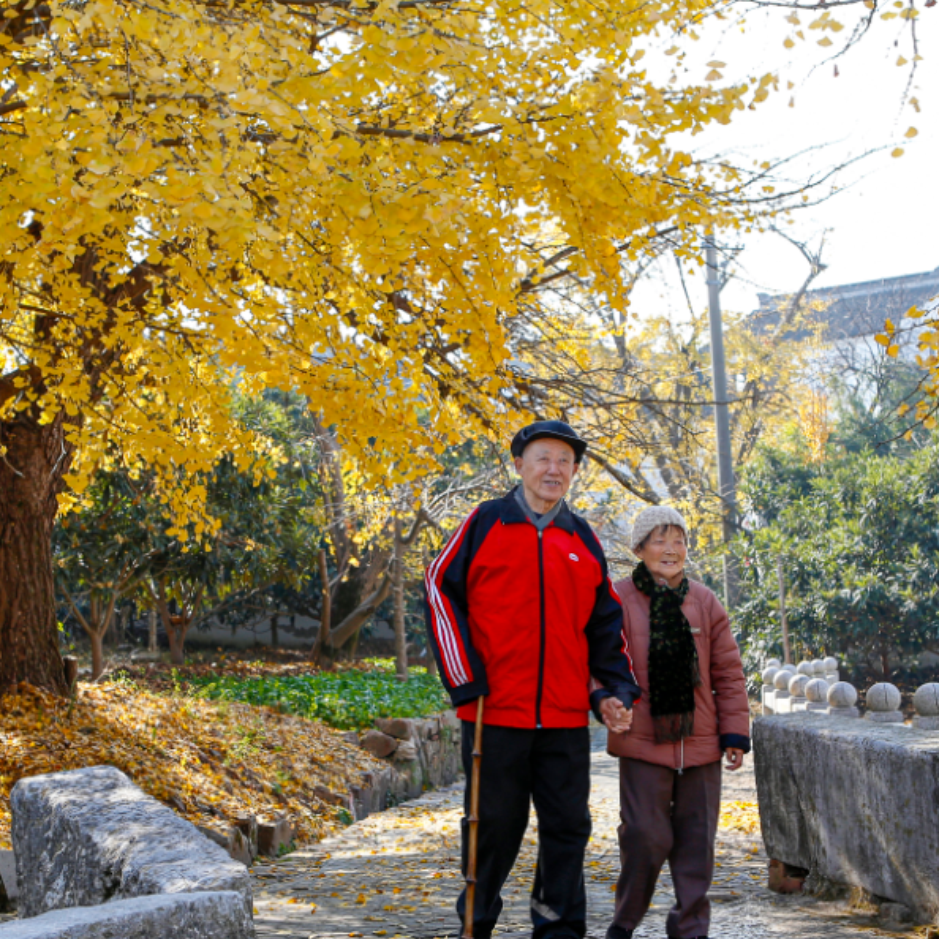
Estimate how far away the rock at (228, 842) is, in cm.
826.6
